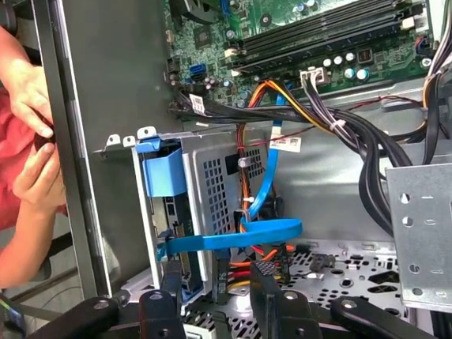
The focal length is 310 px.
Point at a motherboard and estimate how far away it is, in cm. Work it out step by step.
Position in the image: (249, 22)
Endpoints: (166, 33), (431, 33)
Size in pixels = 431 - 166 = 265 px
Physical size ≈ 25.1 cm
Distance from the camera = focal length · physical size / size in pixels = 310 · 25.1 / 265 = 29.4 cm
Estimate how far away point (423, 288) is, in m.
0.129
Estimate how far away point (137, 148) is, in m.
0.212
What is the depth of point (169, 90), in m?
0.357
